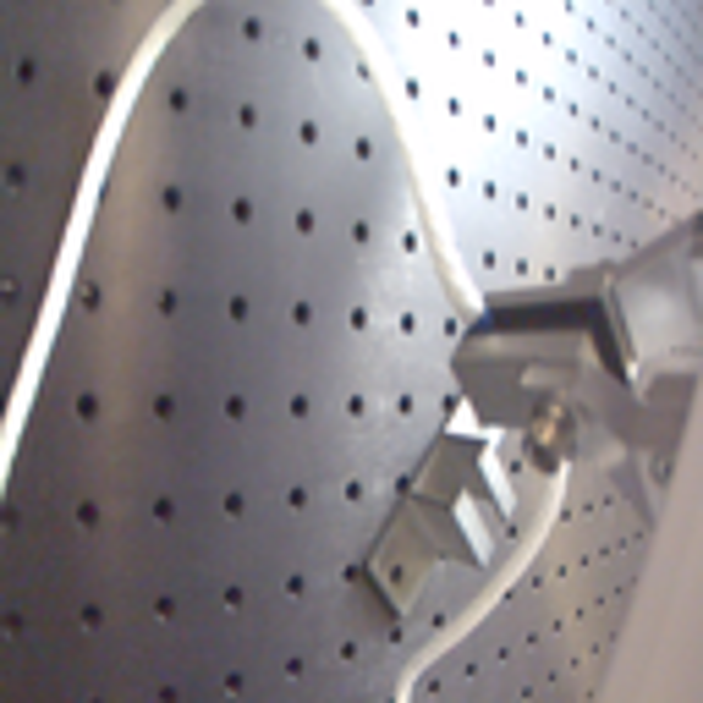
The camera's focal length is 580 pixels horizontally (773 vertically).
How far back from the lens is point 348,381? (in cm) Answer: 22 cm
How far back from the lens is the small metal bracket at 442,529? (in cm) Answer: 23 cm
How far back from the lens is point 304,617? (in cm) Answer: 21 cm
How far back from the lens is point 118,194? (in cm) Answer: 16 cm
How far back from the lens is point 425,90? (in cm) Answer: 24 cm
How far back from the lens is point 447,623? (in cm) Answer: 25 cm
